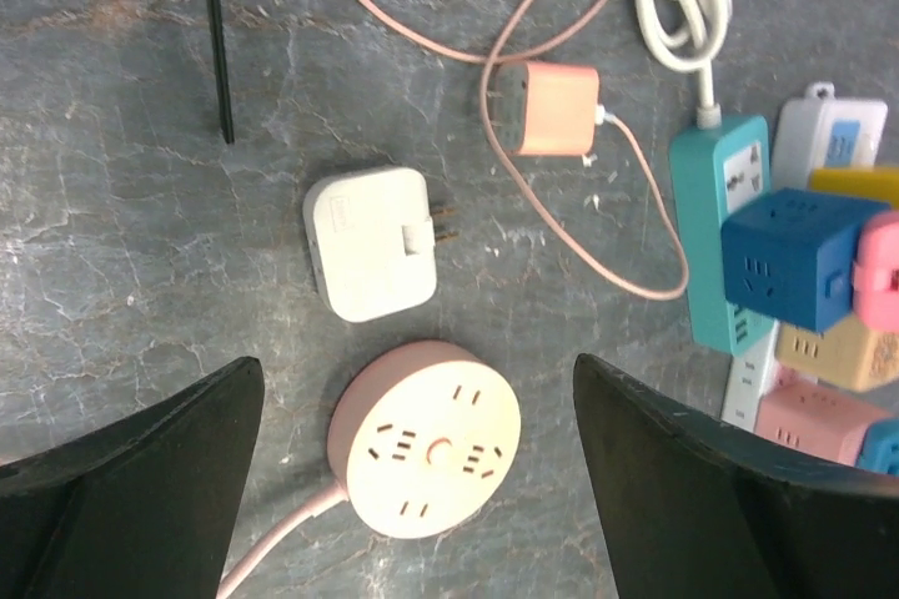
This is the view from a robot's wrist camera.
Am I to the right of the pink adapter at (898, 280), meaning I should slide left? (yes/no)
no
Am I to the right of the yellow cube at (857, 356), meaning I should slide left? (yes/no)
no
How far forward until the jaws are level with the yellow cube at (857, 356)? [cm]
10.8cm
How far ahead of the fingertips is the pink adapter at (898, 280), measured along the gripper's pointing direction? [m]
0.102m
